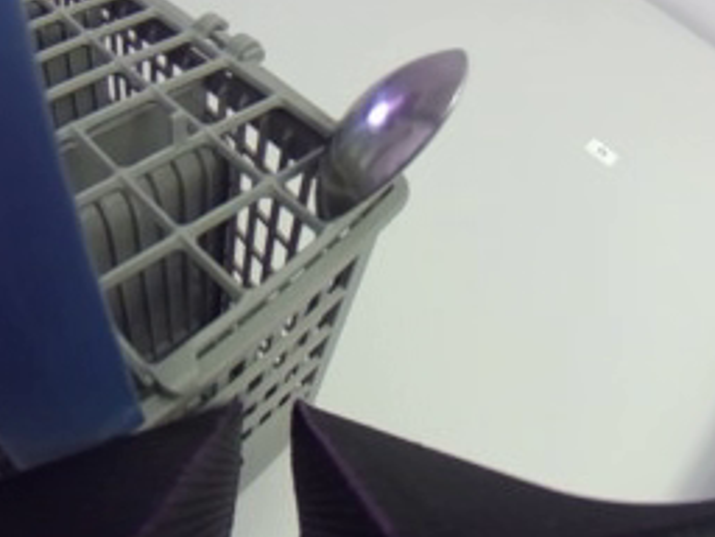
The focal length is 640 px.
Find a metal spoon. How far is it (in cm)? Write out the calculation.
Pixel: (403, 113)
Edge pixels: (359, 101), (417, 154)
Size in the image = sqrt((417 - 359)^2 + (154 - 101)^2) = 79 px
Actual size: about 1.7 cm
Depth = focal length * actual size / size in the image = 640 * 1.7 / 79 = 13.8 cm
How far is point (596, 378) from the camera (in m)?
0.231
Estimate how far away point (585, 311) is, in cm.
25.1
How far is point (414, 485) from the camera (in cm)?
6.1
